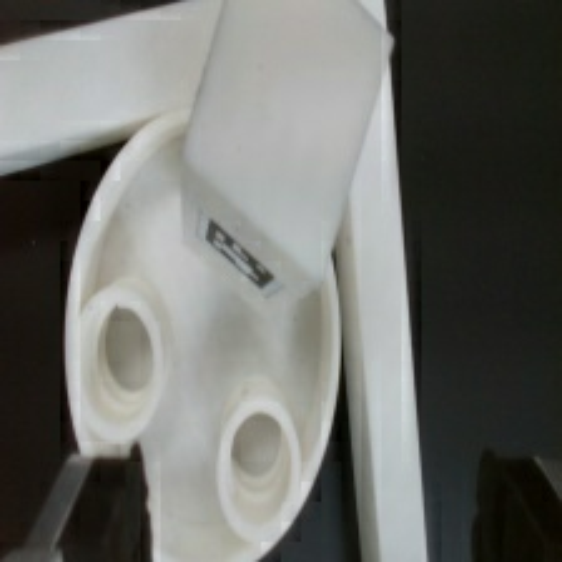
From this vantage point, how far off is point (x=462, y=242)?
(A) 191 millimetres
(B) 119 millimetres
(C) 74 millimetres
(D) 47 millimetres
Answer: A
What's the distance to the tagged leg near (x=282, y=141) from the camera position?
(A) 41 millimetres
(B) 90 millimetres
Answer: B
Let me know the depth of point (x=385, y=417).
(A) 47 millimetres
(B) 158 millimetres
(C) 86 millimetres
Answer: B
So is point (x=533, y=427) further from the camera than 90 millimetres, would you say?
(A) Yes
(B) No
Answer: A
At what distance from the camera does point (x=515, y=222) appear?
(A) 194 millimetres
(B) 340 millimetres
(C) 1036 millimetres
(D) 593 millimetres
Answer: A
